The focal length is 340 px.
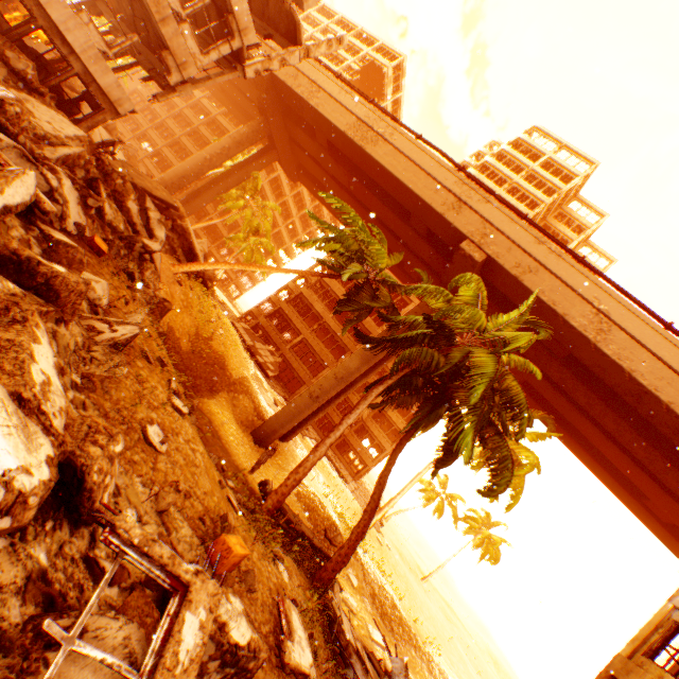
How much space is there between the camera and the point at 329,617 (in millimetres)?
8594

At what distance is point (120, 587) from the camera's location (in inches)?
144

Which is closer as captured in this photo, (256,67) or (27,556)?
(27,556)

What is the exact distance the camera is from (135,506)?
443 cm

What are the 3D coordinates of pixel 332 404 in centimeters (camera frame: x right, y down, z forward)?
(-50, 477, 2480)

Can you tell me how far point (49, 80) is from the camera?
39.2 ft

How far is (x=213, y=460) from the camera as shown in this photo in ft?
30.1

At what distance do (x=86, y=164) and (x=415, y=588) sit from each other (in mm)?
36832

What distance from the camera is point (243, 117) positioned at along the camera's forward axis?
41.3 metres

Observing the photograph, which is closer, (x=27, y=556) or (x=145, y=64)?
(x=27, y=556)

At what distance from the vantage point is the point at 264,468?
19469 millimetres

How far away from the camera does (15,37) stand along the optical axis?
35.3 feet

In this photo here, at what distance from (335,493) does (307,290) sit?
2277 cm

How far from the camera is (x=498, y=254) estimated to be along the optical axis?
1983 centimetres

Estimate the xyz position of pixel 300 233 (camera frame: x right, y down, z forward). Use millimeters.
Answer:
(-7350, -20036, 64438)

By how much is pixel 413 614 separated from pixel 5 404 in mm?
26784

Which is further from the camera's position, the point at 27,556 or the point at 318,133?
the point at 318,133

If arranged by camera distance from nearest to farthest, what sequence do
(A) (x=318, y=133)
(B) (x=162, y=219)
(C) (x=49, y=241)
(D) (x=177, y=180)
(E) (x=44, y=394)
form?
(E) (x=44, y=394)
(C) (x=49, y=241)
(B) (x=162, y=219)
(A) (x=318, y=133)
(D) (x=177, y=180)

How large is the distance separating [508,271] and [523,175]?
3203cm

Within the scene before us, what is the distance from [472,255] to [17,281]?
20.4 m

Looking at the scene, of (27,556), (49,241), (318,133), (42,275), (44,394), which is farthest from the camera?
(318,133)

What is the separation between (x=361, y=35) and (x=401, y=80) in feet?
33.1

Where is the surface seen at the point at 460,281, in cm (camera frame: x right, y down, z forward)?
(452, -215, 1264)
